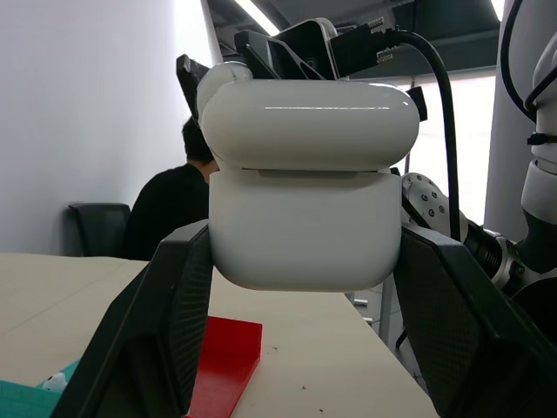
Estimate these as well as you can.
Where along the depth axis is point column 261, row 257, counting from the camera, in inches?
About 3.4 inches.
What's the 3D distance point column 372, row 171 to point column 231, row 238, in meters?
About 0.039 meters.
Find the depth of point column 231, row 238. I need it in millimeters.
About 86 millimeters.
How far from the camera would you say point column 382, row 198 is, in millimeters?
About 85 millimeters.
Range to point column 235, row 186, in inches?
About 3.4 inches.
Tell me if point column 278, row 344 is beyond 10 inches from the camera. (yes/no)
Yes.
